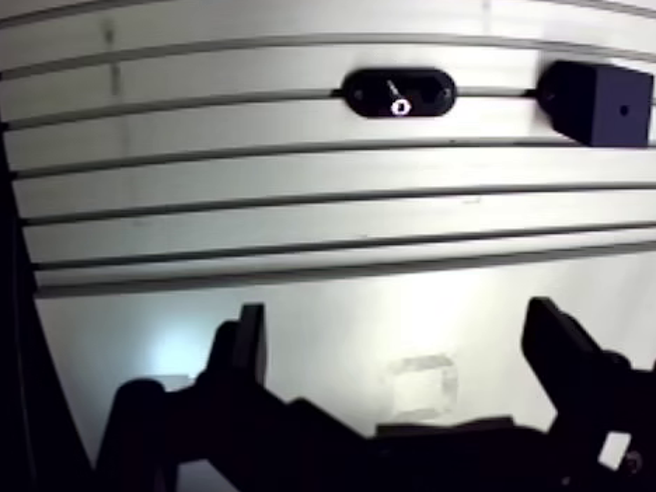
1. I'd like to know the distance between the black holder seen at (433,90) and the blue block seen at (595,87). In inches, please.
6.0
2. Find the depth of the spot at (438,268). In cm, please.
54.9
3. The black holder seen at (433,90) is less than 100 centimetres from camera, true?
Yes.
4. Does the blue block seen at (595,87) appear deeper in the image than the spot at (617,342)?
No.
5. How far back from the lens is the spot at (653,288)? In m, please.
0.604
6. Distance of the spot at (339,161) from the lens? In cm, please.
50.2
